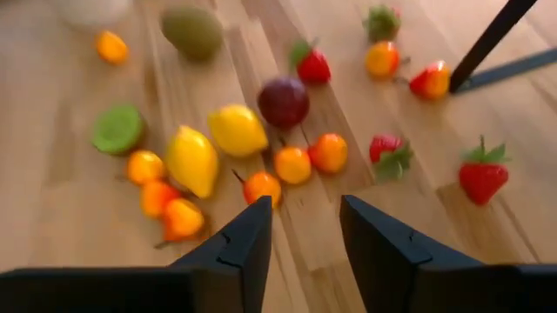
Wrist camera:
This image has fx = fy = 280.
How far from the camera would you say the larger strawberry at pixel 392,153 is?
8.8 inches
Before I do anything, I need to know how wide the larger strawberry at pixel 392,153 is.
1.2 inches
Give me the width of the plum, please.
1.7 inches
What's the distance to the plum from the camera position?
9.5 inches
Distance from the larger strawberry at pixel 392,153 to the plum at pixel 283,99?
3.9 inches
